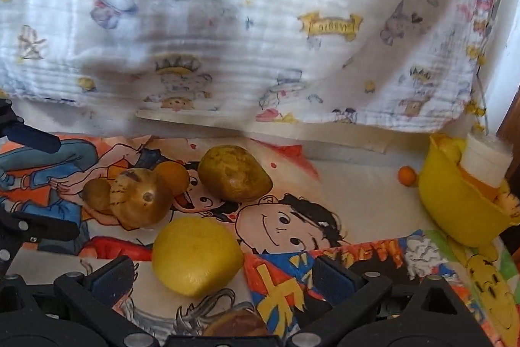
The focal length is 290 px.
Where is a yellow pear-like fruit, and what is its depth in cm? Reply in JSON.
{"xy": [229, 171], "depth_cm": 25.5}
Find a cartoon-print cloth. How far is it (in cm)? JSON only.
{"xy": [365, 25], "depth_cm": 21.6}
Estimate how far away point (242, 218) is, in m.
0.274
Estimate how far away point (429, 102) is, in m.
0.309
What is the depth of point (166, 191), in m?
0.232
